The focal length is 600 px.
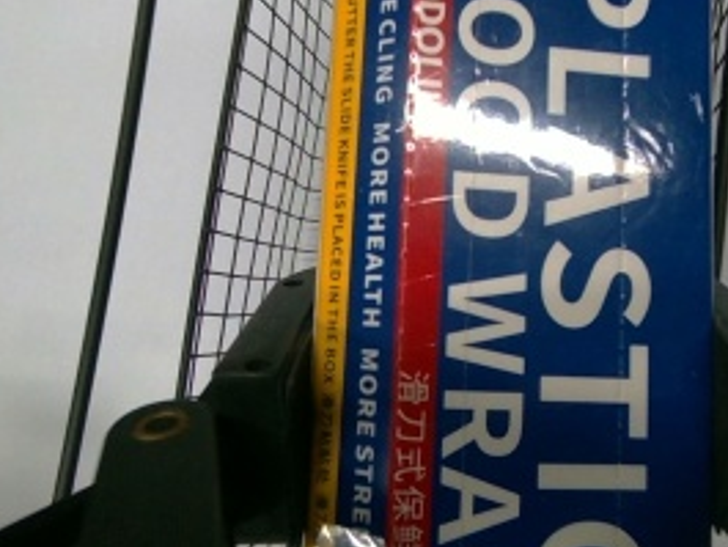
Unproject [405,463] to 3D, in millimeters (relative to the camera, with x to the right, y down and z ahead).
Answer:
(5, 20, 64)

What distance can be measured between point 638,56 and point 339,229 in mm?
40

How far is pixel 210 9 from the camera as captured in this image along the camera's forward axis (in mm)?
292

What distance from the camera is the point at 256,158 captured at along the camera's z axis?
275mm

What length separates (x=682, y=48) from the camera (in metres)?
0.064

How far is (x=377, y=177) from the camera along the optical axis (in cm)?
6.7

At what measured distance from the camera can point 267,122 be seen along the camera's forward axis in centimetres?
27.5

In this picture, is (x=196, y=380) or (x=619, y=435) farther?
(x=196, y=380)

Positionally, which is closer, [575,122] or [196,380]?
[575,122]

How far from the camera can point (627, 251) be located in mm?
64

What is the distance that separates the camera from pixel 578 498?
0.062 meters

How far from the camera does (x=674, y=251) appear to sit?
6.4 centimetres

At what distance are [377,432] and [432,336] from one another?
0.012m

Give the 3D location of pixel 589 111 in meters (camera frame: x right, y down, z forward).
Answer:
(0.026, -0.018, 0.065)

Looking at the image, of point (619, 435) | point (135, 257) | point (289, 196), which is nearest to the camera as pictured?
point (619, 435)

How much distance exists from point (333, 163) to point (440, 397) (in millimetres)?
29

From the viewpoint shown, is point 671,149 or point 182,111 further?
point 182,111

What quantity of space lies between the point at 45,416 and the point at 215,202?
18.0cm

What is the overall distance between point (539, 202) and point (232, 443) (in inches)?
1.67

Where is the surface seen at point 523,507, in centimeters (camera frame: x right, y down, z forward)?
(1.7, 2.5, 6.3)

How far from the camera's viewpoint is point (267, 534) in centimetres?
6.7

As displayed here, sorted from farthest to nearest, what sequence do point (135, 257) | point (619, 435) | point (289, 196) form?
point (135, 257) > point (289, 196) > point (619, 435)
